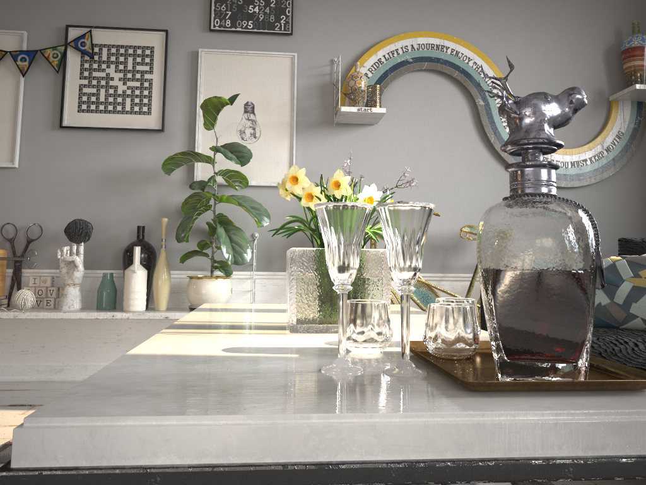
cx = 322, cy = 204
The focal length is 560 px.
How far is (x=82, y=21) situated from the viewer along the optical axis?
129 inches

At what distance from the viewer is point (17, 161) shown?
10.3ft

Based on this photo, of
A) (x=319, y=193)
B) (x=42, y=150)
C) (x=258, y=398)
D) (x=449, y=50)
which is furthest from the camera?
(x=449, y=50)

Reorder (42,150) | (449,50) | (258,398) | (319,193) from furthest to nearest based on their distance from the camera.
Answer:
(449,50) → (42,150) → (319,193) → (258,398)

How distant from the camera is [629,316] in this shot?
82.8 inches

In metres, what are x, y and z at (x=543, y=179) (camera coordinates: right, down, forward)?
(0.28, -0.03, 0.72)

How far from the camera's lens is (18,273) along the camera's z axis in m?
3.05

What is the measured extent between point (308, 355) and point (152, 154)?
102 inches

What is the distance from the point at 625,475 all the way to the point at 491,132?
3.02m

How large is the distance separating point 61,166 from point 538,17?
3031 mm

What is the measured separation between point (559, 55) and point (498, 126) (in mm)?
641

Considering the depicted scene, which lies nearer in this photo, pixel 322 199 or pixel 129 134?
pixel 322 199

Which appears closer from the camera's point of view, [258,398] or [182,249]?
[258,398]

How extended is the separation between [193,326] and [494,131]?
8.63 feet

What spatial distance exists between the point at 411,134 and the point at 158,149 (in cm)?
150

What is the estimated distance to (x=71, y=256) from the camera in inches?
116

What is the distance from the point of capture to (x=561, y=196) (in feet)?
11.3

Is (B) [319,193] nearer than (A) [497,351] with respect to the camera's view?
No

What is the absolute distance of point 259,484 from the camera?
0.51 metres

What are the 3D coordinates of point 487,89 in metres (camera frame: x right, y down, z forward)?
(1.01, -0.70, 3.42)

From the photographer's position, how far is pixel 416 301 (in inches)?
121

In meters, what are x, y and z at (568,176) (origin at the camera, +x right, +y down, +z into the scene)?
(1.50, -0.17, 3.41)

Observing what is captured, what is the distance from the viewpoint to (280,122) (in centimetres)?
329
